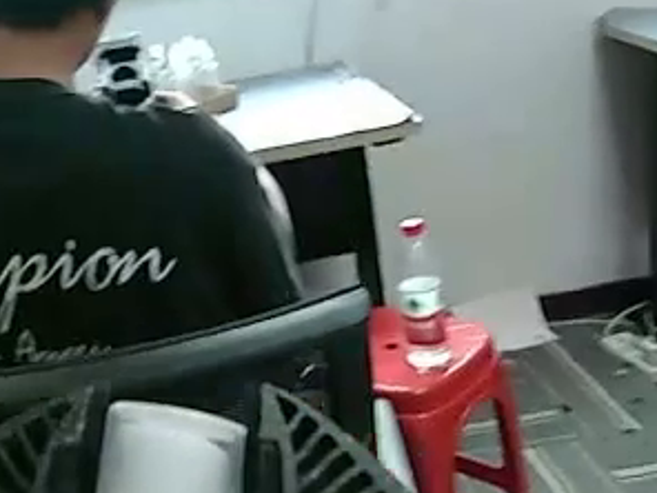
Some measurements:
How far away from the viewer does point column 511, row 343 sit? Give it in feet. 8.4 feet
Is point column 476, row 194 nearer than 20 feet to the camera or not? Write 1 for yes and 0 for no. 1
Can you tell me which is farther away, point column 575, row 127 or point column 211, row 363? Point column 575, row 127
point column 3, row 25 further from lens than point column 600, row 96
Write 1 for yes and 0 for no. 0
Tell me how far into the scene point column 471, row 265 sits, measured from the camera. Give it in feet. 8.8 feet
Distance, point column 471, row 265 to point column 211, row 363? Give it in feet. 6.9 feet
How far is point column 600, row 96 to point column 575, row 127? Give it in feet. 0.3 feet
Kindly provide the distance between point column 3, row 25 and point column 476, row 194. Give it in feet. 6.2 feet
